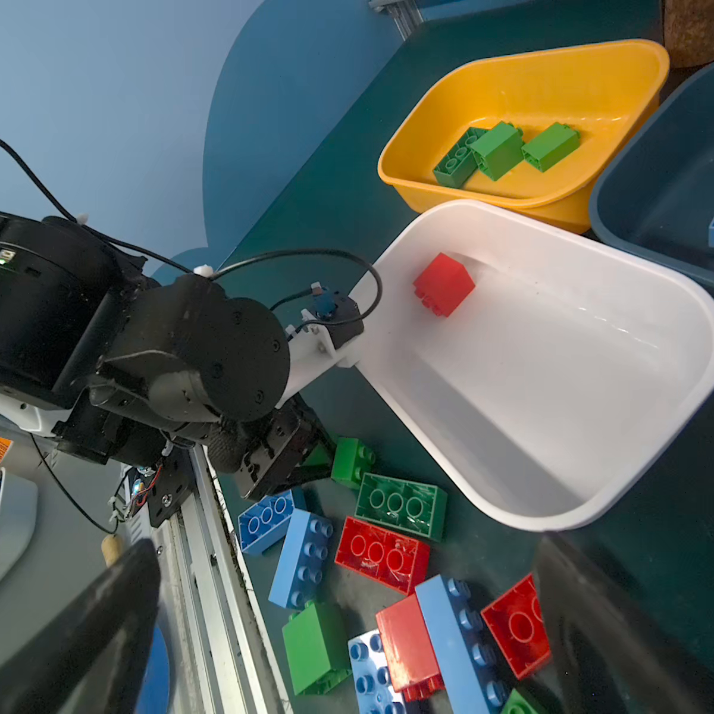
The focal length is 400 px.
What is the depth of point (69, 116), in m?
0.599
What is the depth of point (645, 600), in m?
0.210
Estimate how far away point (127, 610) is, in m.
0.081
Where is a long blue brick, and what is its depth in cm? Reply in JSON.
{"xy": [475, 692], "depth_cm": 20.7}
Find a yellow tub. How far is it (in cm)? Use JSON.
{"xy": [591, 87], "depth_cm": 36.5}
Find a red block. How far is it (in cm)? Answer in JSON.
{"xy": [511, 616], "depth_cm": 22.1}
